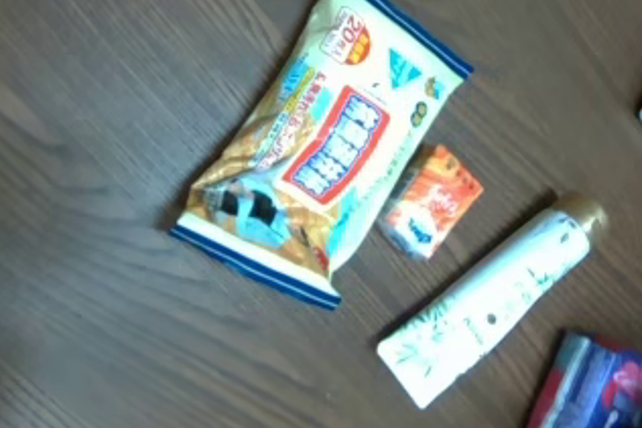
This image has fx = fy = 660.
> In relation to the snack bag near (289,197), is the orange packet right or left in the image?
right
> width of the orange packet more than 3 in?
no
